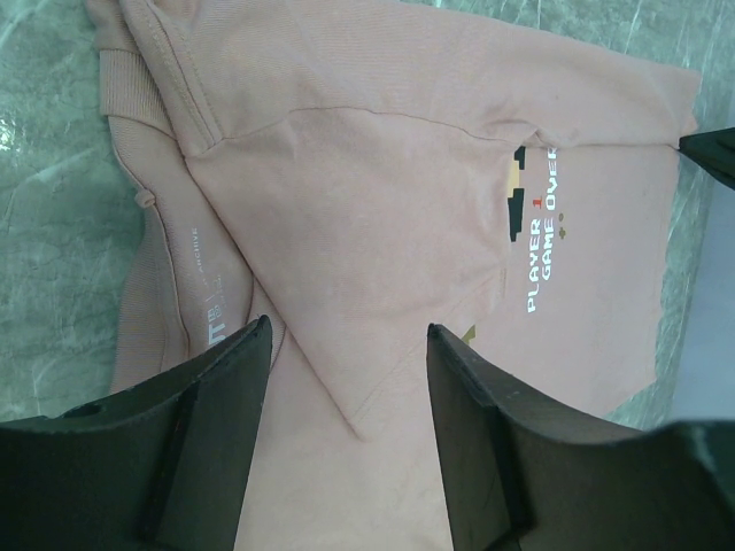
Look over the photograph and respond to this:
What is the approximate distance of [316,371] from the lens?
0.798 feet

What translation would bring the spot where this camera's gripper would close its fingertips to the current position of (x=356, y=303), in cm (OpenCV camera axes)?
(0.1, -0.4, 10.1)

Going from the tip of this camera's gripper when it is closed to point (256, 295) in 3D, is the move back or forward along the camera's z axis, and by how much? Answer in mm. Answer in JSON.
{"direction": "forward", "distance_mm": 65}

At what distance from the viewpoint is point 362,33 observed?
22.6 centimetres

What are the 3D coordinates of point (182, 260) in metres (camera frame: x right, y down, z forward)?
(-0.072, -0.007, 0.177)

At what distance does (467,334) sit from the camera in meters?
0.332

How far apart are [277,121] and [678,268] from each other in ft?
2.110

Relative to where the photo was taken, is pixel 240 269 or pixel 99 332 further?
pixel 240 269

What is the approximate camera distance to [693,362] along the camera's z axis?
2.325 ft

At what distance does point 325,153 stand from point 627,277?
0.431 metres

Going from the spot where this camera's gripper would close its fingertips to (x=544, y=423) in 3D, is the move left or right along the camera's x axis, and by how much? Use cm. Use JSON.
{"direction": "right", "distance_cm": 3.4}

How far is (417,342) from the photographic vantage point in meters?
0.294

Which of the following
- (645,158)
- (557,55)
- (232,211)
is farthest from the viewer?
(645,158)

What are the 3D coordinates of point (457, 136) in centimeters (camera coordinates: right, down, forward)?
(5.8, -8.9, 28.1)

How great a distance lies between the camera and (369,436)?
0.925 feet

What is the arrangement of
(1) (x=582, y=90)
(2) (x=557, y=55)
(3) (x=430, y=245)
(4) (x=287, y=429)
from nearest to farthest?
1. (4) (x=287, y=429)
2. (3) (x=430, y=245)
3. (2) (x=557, y=55)
4. (1) (x=582, y=90)

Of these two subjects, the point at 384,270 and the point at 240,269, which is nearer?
the point at 240,269

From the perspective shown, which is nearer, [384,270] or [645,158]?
[384,270]

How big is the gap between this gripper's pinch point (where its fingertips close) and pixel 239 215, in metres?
0.086

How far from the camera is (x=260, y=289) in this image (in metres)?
0.216

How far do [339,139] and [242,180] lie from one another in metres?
0.056

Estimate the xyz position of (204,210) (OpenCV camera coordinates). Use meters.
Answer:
(-0.068, -0.029, 0.190)

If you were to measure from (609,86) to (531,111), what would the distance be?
0.422 feet

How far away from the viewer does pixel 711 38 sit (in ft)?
1.842

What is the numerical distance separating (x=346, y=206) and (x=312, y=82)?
0.063m

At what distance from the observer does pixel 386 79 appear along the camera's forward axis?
24.0 cm

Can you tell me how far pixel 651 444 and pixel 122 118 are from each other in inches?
7.06
